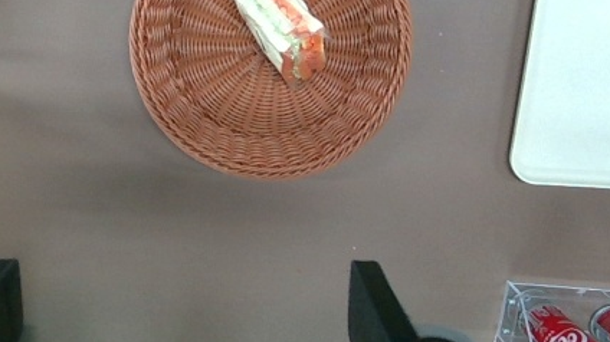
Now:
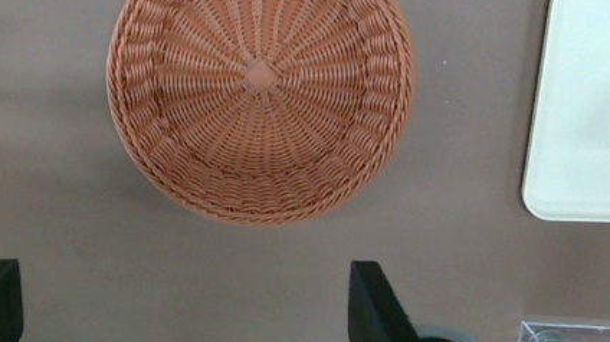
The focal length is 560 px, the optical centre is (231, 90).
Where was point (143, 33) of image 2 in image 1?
out of view
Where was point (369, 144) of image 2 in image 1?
[369, 106]
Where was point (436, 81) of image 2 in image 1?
[433, 51]
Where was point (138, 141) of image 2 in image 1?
[157, 97]
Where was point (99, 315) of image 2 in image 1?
[112, 266]
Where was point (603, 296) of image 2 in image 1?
[583, 259]
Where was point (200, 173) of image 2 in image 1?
[212, 130]
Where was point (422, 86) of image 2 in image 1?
[419, 56]
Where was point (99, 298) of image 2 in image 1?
[113, 249]
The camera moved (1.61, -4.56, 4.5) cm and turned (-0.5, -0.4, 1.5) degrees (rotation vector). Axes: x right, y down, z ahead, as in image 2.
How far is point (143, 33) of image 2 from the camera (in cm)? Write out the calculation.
Same point in image 1: out of view, so can't triangulate
Depth by eye ≈ 54.7 cm
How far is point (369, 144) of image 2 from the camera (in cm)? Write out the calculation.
Same point in image 1: (369, 106)
Lens distortion: small
With the camera's turn undone = (369, 106) rotated by (0.5, 0.4, -1.5) degrees = (373, 97)
Parallax in y = 97 - 144 = -47 px
Pixels from centre = 97 - 90 = 7 px
Depth = (focal length * move down - pixels from centre * move ahead) / parallax = (560 * (-4.56) - 7 * 4.5) / (-47) = (-2553.6 - 31.5) / (-47) = -2585.1 / (-47) = 55.0 cm
